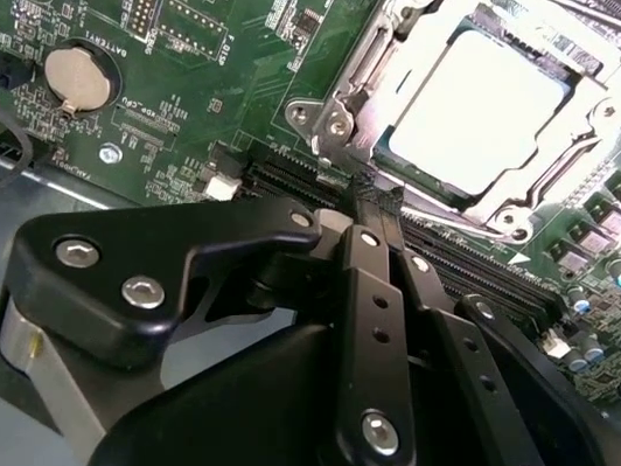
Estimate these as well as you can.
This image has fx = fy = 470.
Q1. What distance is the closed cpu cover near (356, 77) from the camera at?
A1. Approximately 138 mm.

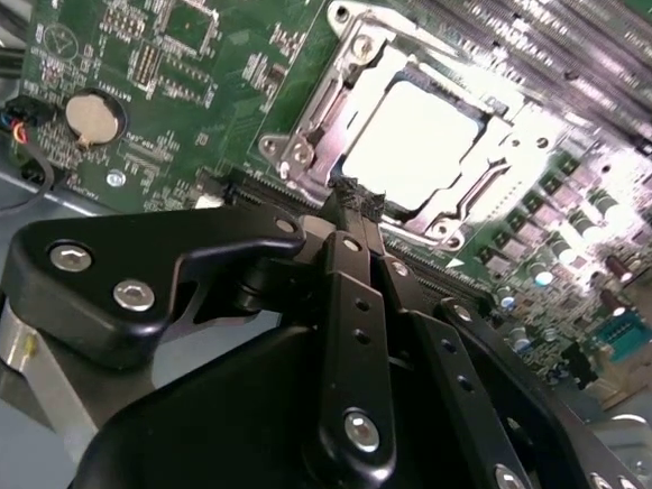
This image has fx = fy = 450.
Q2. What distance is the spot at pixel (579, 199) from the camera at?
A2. Approximately 193 mm.

